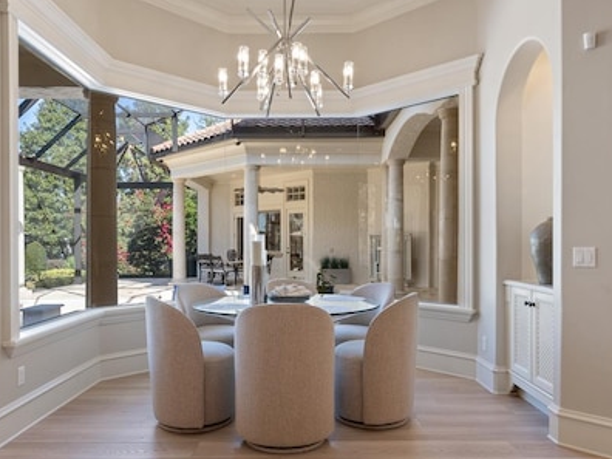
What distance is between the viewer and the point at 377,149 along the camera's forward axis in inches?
224

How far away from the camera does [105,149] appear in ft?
15.1

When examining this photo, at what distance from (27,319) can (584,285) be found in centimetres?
353

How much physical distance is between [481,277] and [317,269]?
82.7 inches

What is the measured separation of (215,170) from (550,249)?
366 centimetres

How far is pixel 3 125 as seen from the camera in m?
3.05

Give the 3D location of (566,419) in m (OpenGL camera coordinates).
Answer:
(1.51, -1.10, -3.15)

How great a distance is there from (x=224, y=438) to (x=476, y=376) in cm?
232

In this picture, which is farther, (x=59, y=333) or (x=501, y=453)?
(x=59, y=333)

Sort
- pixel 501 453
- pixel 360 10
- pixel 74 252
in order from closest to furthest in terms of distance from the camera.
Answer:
pixel 501 453
pixel 74 252
pixel 360 10

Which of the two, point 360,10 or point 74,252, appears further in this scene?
point 360,10

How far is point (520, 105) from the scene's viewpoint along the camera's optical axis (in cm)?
417

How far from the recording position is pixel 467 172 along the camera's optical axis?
4.53m

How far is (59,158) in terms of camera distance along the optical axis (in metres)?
4.10

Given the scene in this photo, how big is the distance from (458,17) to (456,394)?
3.18 metres

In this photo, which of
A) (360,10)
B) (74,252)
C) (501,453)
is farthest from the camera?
(360,10)

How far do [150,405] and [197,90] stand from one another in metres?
2.96

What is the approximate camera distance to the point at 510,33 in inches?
153

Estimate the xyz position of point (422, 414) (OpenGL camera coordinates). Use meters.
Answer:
(0.79, -1.27, -3.66)

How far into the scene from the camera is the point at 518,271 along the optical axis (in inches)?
165

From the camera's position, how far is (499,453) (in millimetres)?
3034

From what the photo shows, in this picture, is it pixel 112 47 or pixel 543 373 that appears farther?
pixel 112 47

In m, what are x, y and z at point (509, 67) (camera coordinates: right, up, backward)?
(1.50, 1.21, -3.92)
